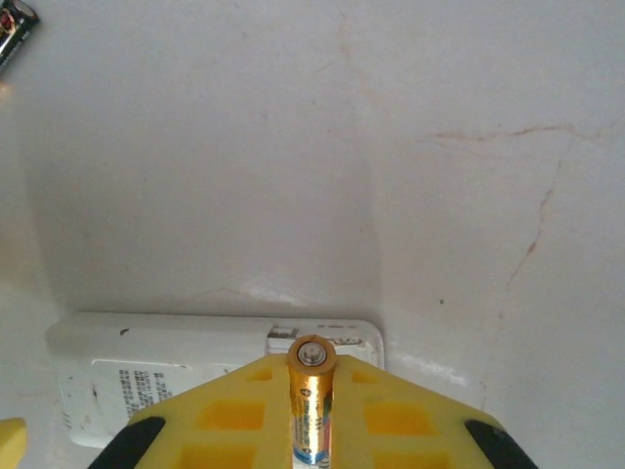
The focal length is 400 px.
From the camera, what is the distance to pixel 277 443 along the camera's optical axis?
57 millimetres

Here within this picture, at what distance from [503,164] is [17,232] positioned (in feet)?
0.599

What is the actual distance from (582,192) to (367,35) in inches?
3.01

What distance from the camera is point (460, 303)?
0.126 m

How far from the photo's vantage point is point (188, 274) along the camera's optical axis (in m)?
0.146

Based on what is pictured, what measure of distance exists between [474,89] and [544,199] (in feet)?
0.124

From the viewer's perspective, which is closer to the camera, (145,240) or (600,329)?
(600,329)

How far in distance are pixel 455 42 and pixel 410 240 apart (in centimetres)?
5.9

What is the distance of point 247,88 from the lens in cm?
12.8

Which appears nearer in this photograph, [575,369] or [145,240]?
[575,369]

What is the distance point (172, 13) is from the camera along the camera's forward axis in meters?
0.129

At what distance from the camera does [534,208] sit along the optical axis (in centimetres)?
11.6

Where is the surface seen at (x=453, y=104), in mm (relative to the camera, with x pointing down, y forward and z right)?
(-38, 116, 41)

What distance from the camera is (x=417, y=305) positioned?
129mm

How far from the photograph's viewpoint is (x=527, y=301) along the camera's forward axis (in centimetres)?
12.1

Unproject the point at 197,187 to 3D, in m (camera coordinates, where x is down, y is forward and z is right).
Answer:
(-0.016, 0.138, -0.040)

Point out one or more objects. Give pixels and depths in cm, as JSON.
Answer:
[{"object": "table", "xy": [290, 143], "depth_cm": 12.8}, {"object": "battery", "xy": [311, 395], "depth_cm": 8.2}]
